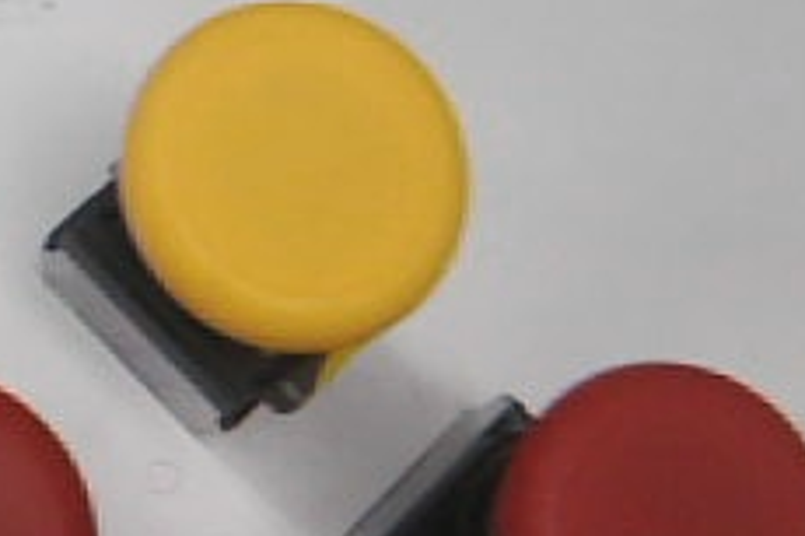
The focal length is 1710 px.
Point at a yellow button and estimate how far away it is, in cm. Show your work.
Location: (295, 176)
Opposite edges: (168, 51), (418, 301)
Apparent size = sqrt((418 - 168)^2 + (301 - 51)^2) = 354 px
Actual size: about 3.8 cm
Depth = focal length * actual size / apparent size = 1710 * 3.8 / 354 = 18.4 cm
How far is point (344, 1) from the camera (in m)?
0.268
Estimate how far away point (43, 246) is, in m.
0.238
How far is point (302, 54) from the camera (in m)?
0.186
